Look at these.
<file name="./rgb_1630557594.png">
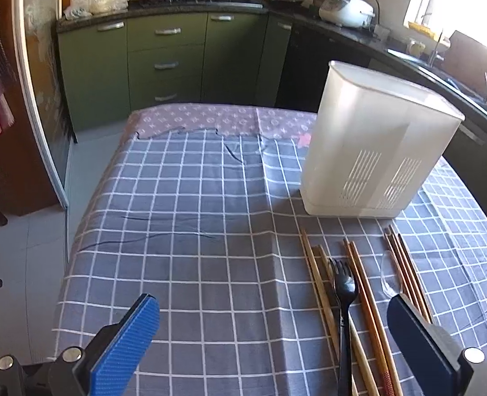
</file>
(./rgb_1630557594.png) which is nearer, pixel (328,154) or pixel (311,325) Should be pixel (311,325).
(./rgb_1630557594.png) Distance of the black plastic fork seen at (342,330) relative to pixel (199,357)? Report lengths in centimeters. About 12.1 cm.
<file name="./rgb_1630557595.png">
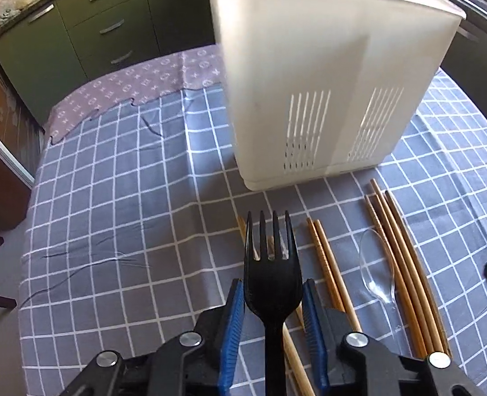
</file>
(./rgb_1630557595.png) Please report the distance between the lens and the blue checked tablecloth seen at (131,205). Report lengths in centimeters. I'd estimate 22.6 cm.
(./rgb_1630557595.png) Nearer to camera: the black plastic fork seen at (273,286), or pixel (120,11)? the black plastic fork seen at (273,286)
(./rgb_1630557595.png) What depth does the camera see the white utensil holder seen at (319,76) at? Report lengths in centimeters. It's roughly 13.0 cm from the lens.
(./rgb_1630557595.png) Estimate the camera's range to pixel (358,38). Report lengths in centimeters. Roughly 11.0 cm.
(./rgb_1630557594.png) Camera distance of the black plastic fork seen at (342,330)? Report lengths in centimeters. 20.2 cm or so.
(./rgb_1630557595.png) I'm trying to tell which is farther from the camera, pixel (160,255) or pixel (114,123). Pixel (114,123) is farther.
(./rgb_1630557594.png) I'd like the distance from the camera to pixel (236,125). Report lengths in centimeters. Roughly 43.2 cm.
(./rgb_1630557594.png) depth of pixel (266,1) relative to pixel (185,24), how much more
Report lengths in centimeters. I'd say 21.7 cm.
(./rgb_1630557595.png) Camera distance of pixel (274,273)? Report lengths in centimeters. The camera is 12.0 cm from pixel (274,273).
